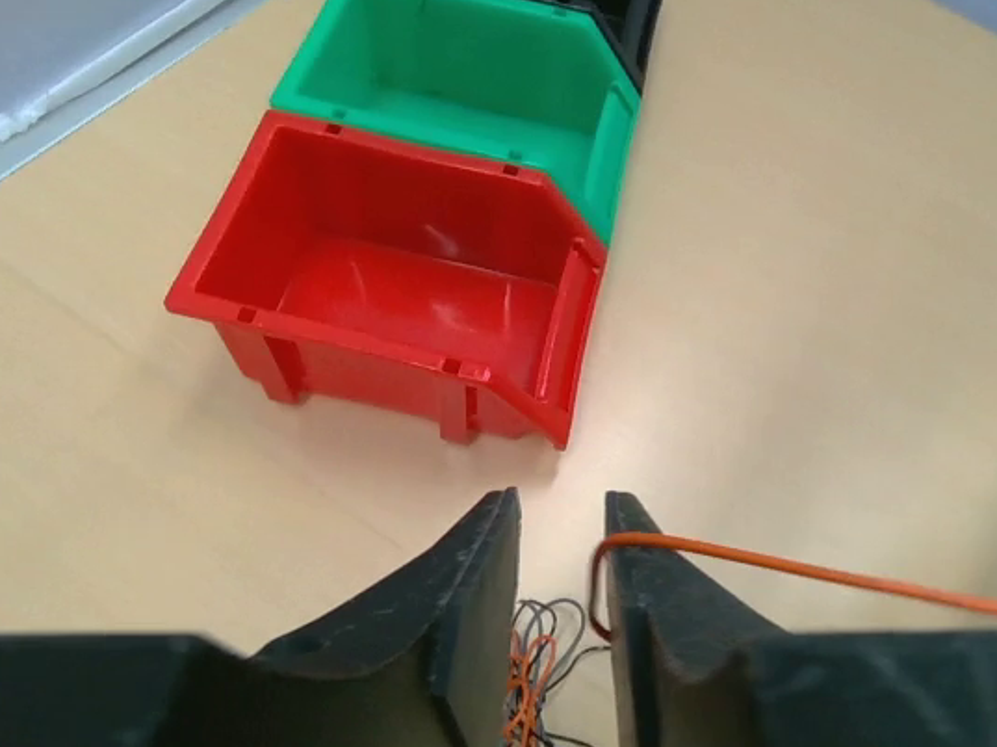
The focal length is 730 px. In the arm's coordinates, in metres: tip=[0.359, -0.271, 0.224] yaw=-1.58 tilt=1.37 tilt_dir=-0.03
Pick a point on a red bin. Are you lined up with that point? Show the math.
Red bin: pixel (364, 266)
Where the gripper would land if it went straight down: (531, 661)
Error right in the picture ≈ -0.101 m
Error up in the picture ≈ 0.213 m
Picture right, in the arm's axes = (cos(yaw), sin(yaw)) = (cos(-1.58), sin(-1.58)) = (-0.009, -1.000)
Picture up, in the arm's axes = (-sin(yaw), cos(yaw)) = (1.000, -0.009)
Move = error right × picture right + error up × picture up = -0.101 × (-0.009, -1.000) + 0.213 × (1.000, -0.009) = (0.214, 0.099) m
Goal = tip + move = (0.359, -0.271) + (0.214, 0.099) = (0.573, -0.172) m
Distance to move = √(0.214² + 0.099²) = 0.236 m
Lined up (within 0.02 m)? 0.236 ≥ 0.02, so no
